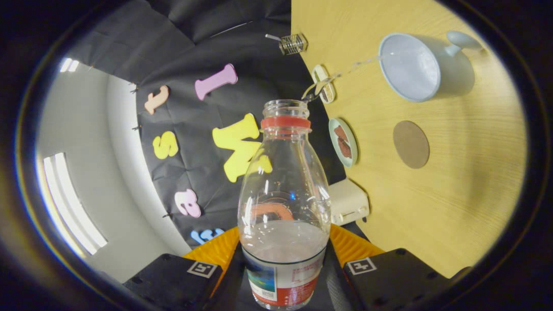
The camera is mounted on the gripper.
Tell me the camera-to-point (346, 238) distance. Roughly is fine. 10 cm.
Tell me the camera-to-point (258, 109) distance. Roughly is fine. 83 cm.
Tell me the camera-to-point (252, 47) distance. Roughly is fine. 78 cm.
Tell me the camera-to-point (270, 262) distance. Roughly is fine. 8 cm.
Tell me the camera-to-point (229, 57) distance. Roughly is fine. 81 cm.
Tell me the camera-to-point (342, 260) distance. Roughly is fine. 7 cm.
